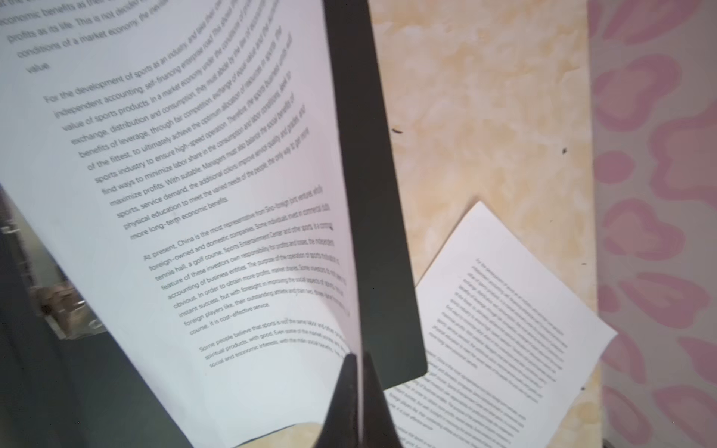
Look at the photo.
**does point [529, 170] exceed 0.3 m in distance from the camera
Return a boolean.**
false

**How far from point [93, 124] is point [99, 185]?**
around 0.030 m

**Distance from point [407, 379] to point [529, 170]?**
around 0.194 m

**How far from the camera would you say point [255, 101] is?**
around 0.134 m

